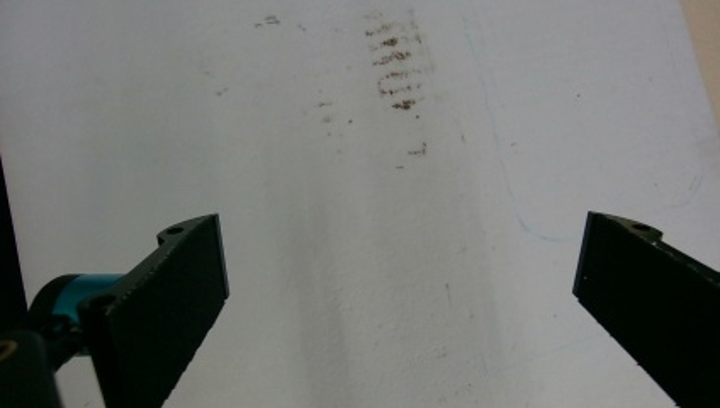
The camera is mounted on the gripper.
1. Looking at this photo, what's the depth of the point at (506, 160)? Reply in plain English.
I'd say 26.3 cm.
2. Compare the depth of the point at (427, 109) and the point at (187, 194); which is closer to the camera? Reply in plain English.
The point at (187, 194) is nearer.
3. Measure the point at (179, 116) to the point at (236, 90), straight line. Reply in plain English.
Straight line: 3.8 cm.
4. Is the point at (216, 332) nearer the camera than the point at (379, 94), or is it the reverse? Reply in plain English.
The point at (216, 332), by the look of it.
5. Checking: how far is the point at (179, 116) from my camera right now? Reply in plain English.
The point at (179, 116) sits about 22.5 cm away.
